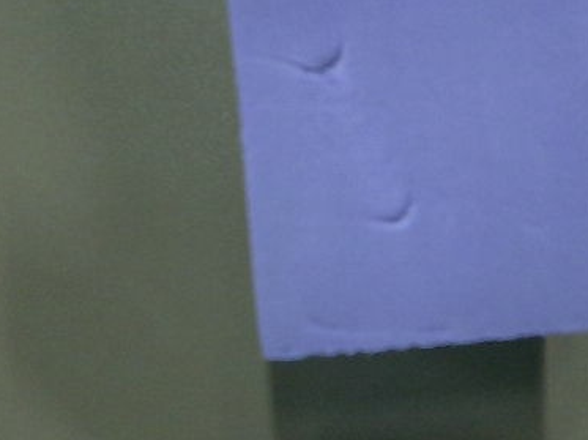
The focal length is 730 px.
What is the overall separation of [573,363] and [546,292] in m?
0.07

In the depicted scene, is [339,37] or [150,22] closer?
[339,37]

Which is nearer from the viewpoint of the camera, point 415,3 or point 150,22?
point 415,3

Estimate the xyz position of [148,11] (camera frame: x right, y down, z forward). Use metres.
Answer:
(-0.033, -0.047, 0.167)

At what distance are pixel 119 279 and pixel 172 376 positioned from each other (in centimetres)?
2.5

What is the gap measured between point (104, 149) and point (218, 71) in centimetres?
3.1

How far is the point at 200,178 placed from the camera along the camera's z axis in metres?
0.17

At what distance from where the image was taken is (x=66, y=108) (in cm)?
17.0

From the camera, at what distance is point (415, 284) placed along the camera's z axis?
10.7cm

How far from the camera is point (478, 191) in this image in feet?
0.35

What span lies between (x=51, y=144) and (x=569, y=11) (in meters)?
0.12

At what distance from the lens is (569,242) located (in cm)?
10.5

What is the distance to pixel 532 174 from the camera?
0.10 m

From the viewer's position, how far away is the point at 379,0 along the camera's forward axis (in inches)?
4.13

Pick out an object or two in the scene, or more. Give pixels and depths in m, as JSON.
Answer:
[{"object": "purple block", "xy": [440, 141], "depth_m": 0.106}]

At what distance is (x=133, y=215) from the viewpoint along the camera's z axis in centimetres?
17.1

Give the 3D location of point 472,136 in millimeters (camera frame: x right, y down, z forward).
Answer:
(26, -12, 105)
